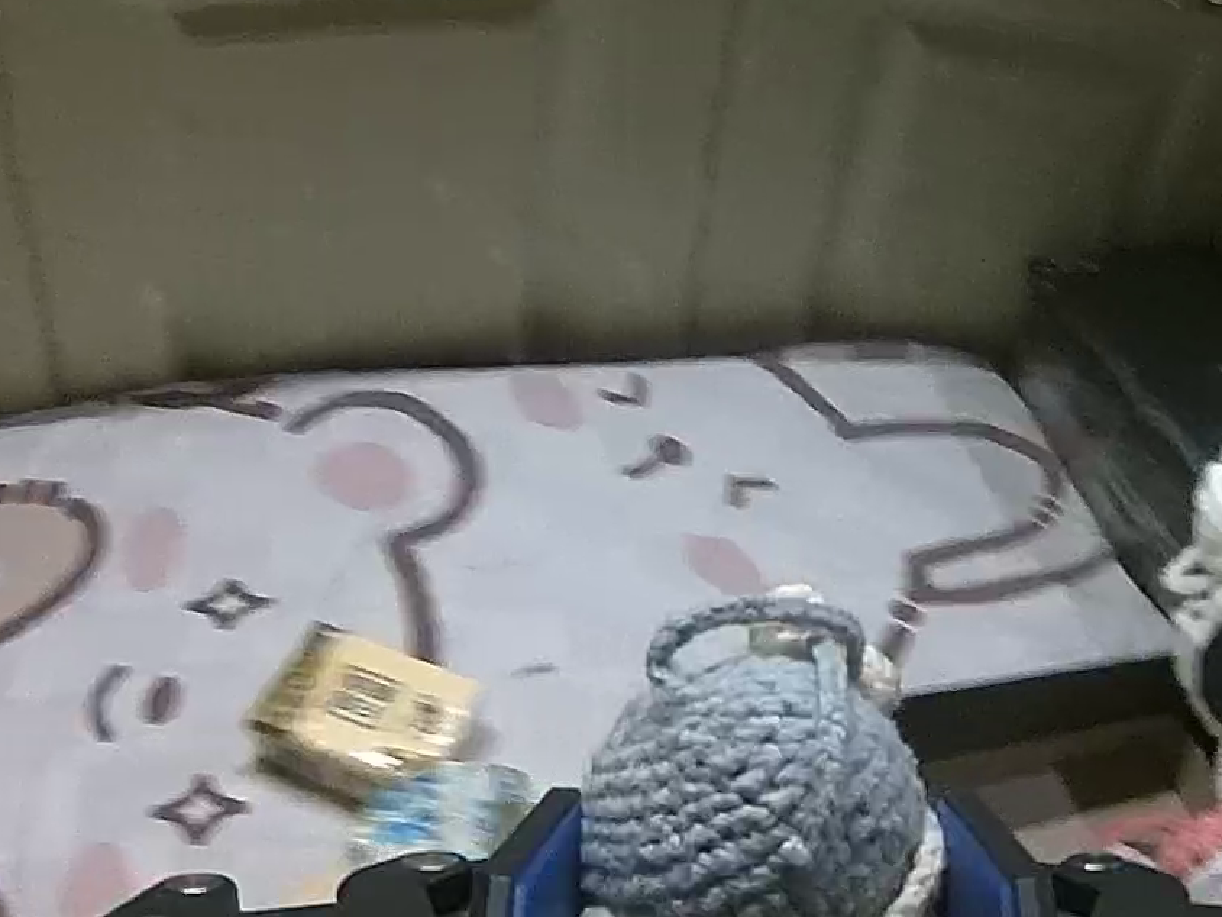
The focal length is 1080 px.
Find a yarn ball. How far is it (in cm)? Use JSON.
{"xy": [753, 804], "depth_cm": 12.6}
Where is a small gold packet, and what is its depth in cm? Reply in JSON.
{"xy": [351, 712], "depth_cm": 36.9}
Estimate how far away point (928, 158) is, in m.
0.56
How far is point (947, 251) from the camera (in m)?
0.61
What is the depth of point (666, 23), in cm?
46.4
